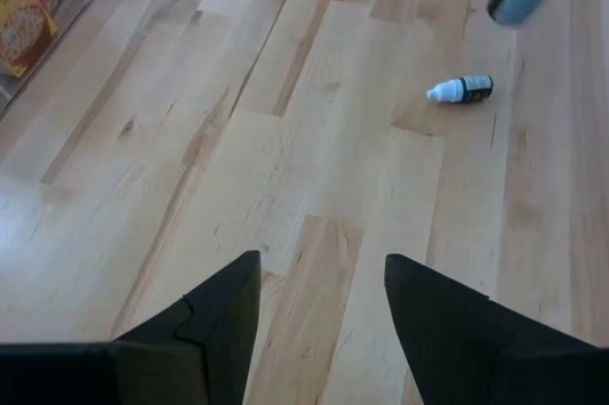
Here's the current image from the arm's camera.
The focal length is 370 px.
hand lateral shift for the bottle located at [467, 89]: Right: 12.8 centimetres.
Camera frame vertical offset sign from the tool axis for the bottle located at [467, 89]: Up.
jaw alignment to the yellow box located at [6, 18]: Left: 26.2 centimetres / up: 9.9 centimetres.
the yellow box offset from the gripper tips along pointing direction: 26.2 centimetres.
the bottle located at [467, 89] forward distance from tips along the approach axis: 20.5 centimetres.
